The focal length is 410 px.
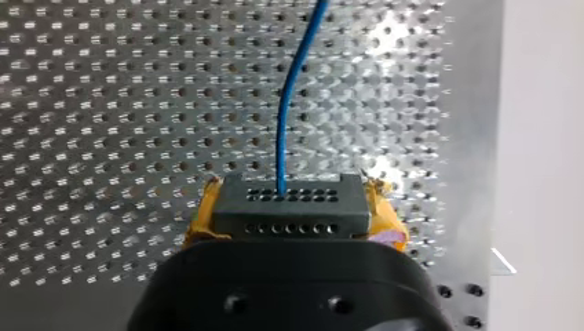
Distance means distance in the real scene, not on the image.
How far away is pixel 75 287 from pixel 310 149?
23.5 cm

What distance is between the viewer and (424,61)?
36.5 cm

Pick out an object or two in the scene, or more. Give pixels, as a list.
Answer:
- dark connector (287, 207)

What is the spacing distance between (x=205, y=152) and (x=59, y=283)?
16.7cm

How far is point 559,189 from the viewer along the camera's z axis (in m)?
0.41

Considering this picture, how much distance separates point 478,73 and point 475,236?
0.15m

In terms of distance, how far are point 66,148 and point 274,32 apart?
19.7cm

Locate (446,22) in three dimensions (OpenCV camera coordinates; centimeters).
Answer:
(13.4, -13.4, 36.3)

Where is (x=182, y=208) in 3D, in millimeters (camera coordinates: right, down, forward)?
(-96, 28, 359)

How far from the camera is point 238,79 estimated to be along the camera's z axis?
1.153ft

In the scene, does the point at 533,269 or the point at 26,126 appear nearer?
the point at 26,126

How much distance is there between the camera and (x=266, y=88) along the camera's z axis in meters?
0.35

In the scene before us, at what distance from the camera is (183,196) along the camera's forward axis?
35.8cm

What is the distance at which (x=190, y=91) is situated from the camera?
0.35 m

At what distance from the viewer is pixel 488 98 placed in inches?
14.72

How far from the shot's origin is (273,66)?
353 millimetres
